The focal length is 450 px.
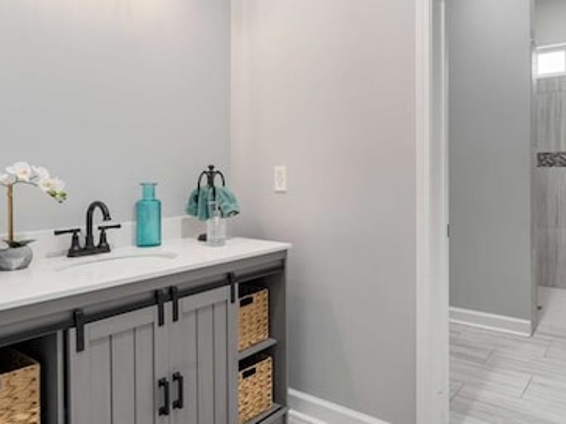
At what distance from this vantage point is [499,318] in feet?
10.1

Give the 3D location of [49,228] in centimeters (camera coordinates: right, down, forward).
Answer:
(-90, 5, 199)

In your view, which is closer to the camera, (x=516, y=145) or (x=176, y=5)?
(x=176, y=5)

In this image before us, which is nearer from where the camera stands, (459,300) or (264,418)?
(264,418)

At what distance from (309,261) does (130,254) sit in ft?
2.54

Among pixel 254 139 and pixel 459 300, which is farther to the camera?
pixel 459 300

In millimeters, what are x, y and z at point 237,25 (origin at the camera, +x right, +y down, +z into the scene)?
(-234, -1025, 2444)

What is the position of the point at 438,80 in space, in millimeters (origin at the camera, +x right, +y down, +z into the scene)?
(649, -549, 1728)

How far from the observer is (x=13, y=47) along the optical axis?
6.06 feet

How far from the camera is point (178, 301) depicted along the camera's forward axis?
1.68 m

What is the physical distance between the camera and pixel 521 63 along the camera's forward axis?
9.32ft

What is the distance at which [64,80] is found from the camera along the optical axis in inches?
77.7

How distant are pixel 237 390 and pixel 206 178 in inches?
41.1

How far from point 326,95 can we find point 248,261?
2.71ft

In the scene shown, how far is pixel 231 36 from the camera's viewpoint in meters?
2.48

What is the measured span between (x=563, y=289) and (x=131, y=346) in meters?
4.12

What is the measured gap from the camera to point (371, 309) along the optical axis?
1.99m

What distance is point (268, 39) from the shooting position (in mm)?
2286

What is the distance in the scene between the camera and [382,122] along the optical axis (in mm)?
1858

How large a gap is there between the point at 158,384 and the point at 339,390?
861 mm

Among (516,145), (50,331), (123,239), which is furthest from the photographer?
(516,145)

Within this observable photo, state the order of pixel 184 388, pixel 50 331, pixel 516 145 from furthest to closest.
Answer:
pixel 516 145, pixel 184 388, pixel 50 331

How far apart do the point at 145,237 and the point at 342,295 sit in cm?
91
